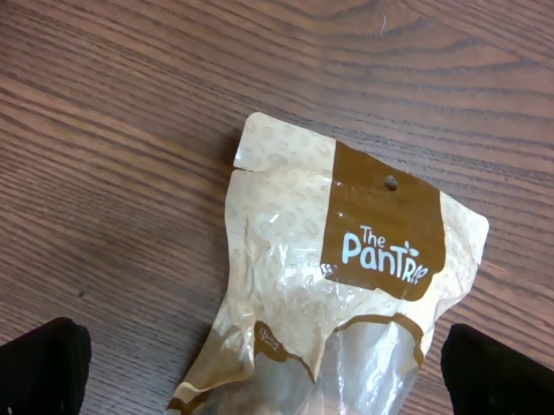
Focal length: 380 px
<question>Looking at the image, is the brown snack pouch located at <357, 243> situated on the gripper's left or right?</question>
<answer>right</answer>
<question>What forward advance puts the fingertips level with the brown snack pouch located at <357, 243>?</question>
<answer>6.5 cm</answer>
